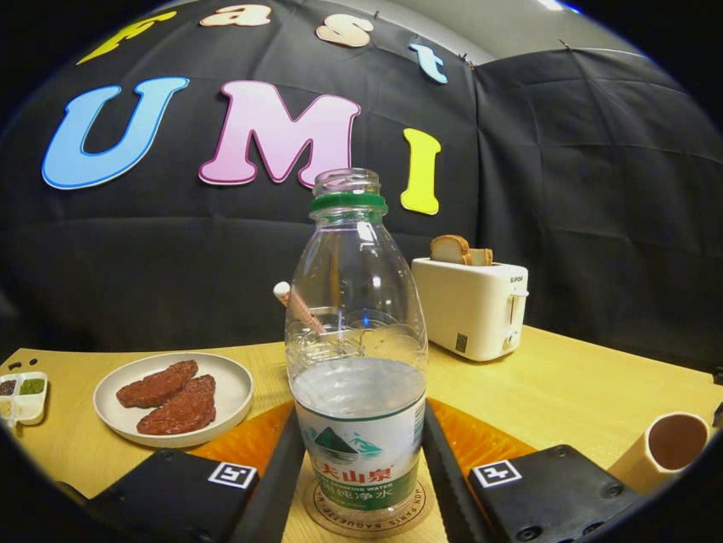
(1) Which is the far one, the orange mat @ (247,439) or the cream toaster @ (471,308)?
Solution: The cream toaster
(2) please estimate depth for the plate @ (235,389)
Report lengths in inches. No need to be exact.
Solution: 11in
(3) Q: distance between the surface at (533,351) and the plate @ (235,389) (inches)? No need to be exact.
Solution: 19in
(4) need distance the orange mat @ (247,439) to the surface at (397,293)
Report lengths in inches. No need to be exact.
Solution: 4in
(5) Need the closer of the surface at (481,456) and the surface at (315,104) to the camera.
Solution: The surface at (481,456)
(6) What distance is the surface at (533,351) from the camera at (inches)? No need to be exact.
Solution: 17in
